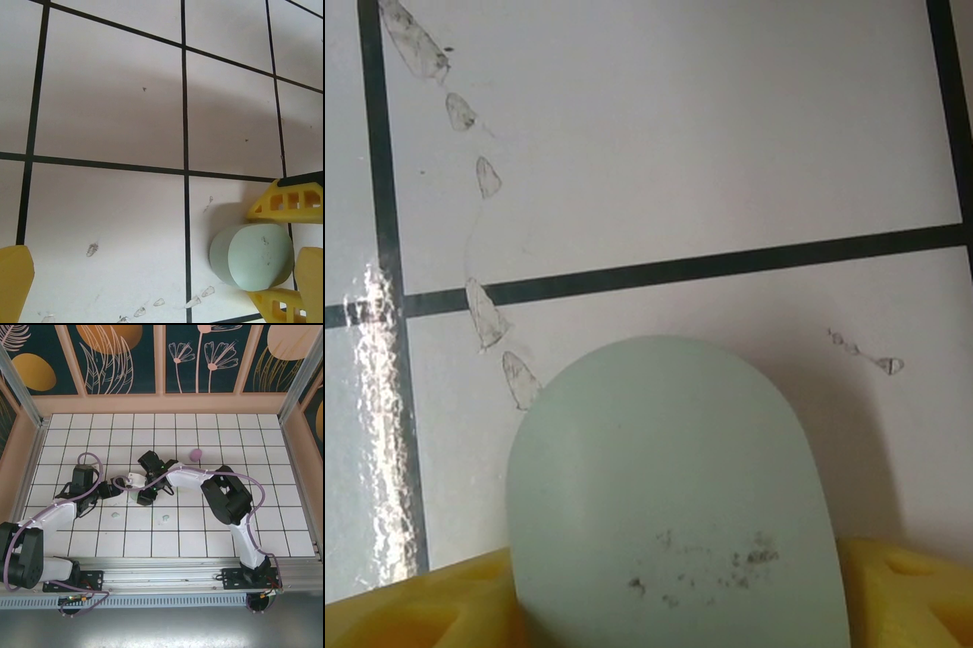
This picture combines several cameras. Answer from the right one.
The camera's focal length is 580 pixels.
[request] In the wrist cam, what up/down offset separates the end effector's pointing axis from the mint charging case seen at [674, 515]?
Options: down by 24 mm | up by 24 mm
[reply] up by 24 mm
